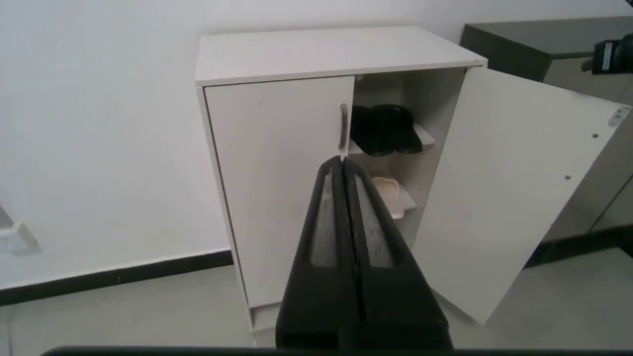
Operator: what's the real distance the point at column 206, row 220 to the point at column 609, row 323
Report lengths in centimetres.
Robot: 118 centimeters
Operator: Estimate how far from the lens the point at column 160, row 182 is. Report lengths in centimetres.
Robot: 78 centimeters
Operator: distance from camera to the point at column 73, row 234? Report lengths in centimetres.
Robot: 81 centimeters
